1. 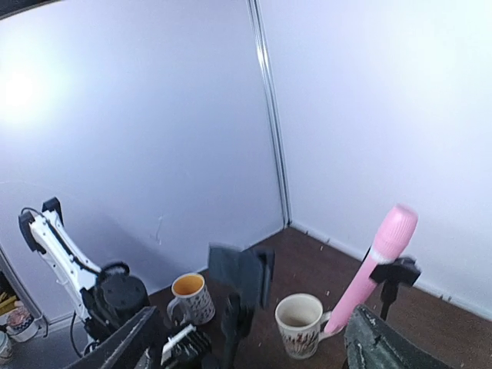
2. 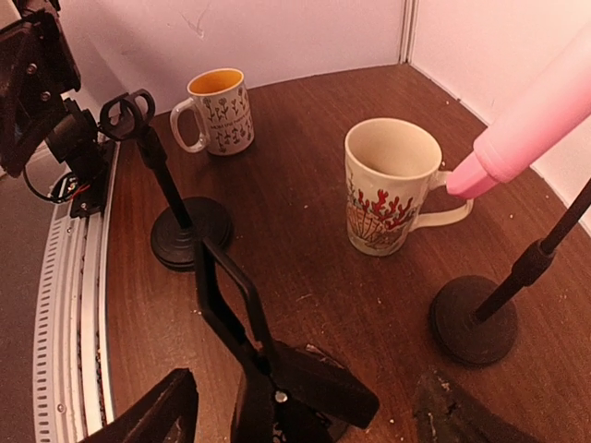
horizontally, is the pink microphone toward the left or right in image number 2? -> Right
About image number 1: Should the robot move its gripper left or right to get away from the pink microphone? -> Left
